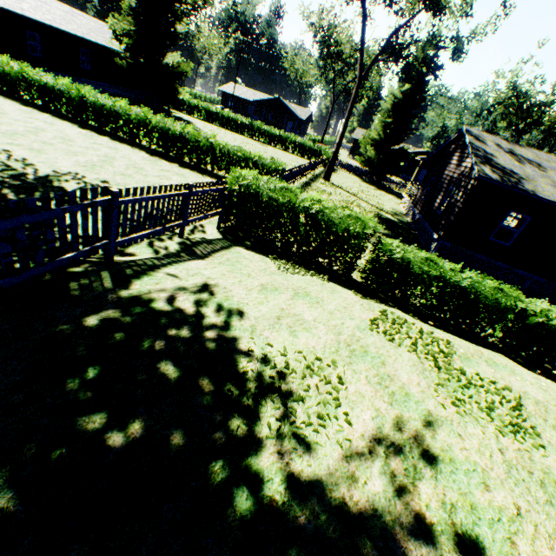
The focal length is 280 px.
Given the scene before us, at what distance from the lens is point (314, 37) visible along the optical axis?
147ft

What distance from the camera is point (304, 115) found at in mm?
63531

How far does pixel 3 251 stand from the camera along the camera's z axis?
3.47 meters

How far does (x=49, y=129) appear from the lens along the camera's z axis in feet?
46.1

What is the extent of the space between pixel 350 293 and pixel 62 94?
20851 mm

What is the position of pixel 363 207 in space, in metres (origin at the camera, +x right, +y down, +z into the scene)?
(6.69, -5.54, 21.73)

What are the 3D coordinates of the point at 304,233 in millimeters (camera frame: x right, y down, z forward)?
(881, -1487, 9242)

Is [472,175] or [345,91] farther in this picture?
[345,91]

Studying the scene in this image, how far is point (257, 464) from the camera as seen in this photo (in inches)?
97.9

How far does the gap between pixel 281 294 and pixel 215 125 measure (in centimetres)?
4103

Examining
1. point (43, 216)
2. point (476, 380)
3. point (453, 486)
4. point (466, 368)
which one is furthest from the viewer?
point (466, 368)

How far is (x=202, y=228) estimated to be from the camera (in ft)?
31.9

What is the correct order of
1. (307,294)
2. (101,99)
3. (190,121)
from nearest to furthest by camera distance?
1. (307,294)
2. (101,99)
3. (190,121)

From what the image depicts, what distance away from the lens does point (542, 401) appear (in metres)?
4.54

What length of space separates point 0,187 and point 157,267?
21.6 ft

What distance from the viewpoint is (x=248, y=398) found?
10.2ft

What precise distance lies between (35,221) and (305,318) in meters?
4.25

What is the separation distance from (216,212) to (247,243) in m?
1.45

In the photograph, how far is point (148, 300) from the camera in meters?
4.43

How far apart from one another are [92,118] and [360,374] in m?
21.0

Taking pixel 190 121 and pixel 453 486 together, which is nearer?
pixel 453 486

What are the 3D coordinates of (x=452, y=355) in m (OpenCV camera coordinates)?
(3.23, 1.44, 5.16)
